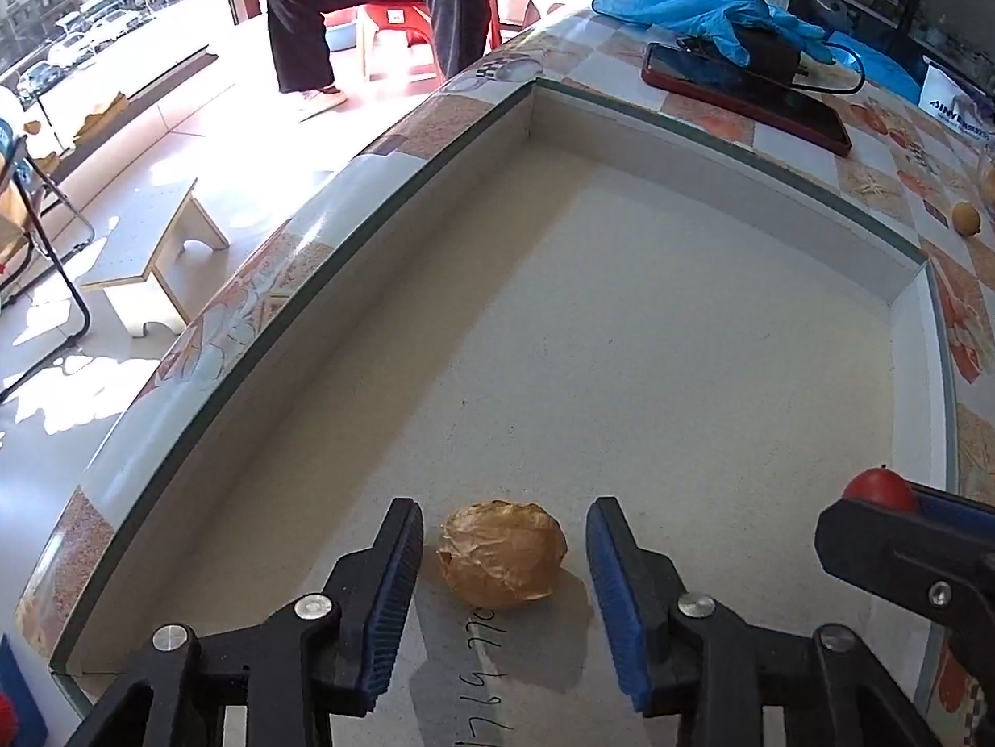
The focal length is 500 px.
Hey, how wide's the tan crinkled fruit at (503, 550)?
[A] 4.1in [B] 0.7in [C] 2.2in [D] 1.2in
D
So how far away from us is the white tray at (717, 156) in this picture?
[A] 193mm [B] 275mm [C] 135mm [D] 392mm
A
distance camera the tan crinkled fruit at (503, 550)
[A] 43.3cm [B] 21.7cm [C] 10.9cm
C
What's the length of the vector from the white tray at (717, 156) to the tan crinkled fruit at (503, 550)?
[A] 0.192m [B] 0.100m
A
